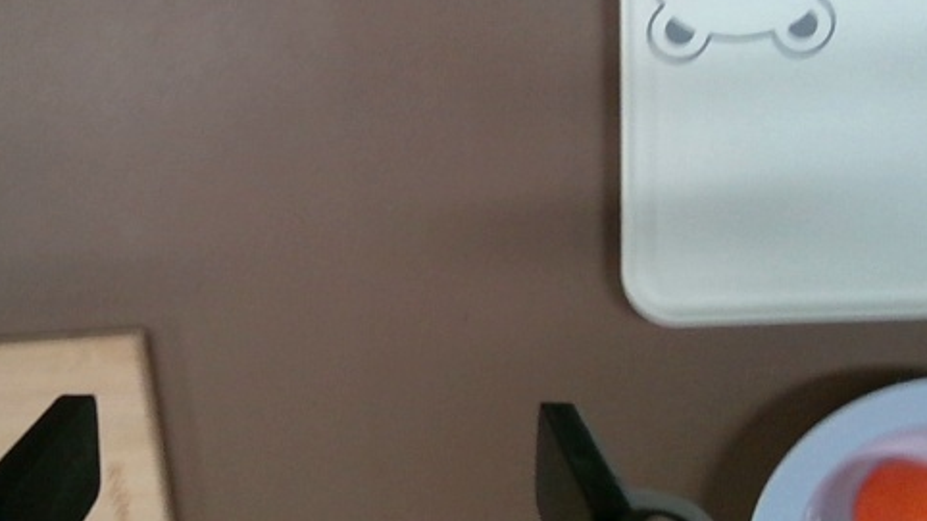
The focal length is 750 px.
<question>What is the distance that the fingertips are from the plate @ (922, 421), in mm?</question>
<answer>Roughly 433 millimeters.</answer>
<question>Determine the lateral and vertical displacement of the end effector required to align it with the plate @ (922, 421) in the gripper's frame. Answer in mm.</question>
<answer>332 millimeters right, 111 millimeters down.</answer>
